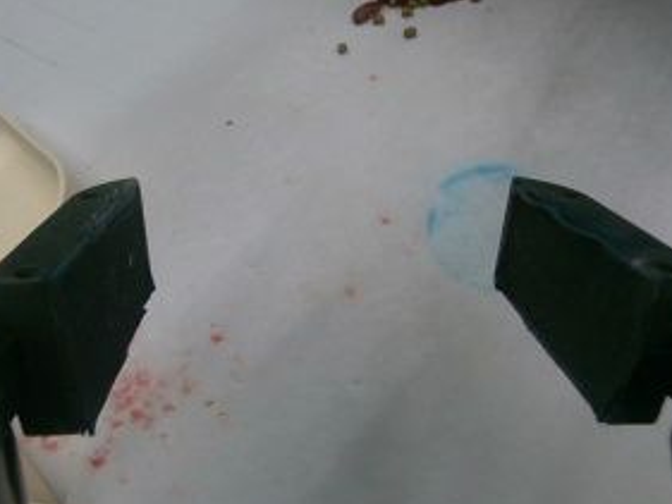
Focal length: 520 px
[request] Find the distance between pixel (182, 378) and the camera. Measure in cm.
[reply] around 16.3 centimeters
[request] Along the viewing direction, how far away is pixel (319, 211), in cm?
[reply] around 18.8 centimeters
[request] Between pixel (237, 218) and pixel (37, 314), which is at greater depth?
[reply] pixel (237, 218)
[request] the camera and pixel (39, 130) less than 10 centimeters apart?
[reply] nope
[request] What's the depth to pixel (288, 414), in cm?
[reply] around 15.3 centimeters
